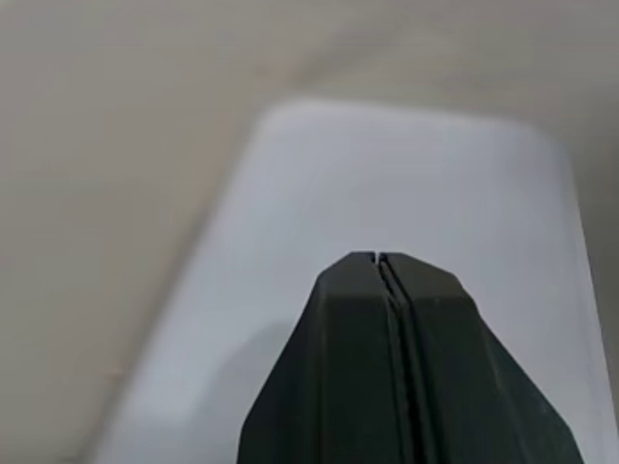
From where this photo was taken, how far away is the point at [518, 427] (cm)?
6.3
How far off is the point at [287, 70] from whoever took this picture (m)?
0.268
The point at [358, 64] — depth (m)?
0.272
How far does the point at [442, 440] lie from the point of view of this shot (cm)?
6.0
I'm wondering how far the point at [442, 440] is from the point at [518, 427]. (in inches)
0.3
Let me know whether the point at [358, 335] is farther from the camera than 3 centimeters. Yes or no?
yes
